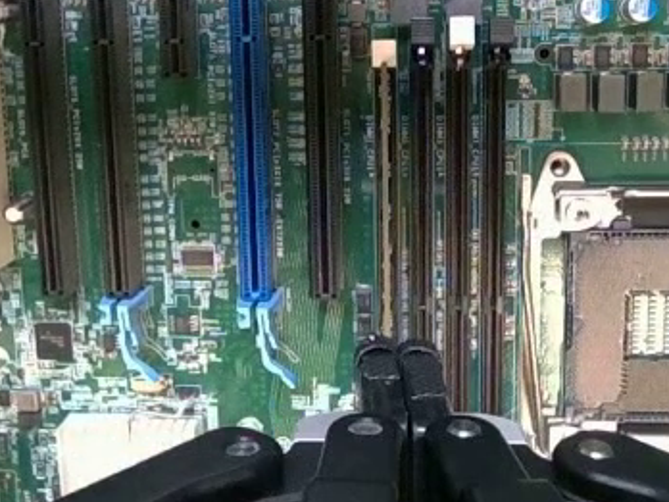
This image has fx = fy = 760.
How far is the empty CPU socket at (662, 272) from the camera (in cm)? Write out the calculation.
Actual size ≈ 7.2 cm
Edges: (662, 183), (662, 424)
Size in pixels = 424 - 183 = 241 px
Distance from the camera = focal length · actual size / size in pixels = 760 · 7.2 / 241 = 22.7 cm
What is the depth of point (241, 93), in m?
0.21
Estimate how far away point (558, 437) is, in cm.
22.4
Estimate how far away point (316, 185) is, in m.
0.22
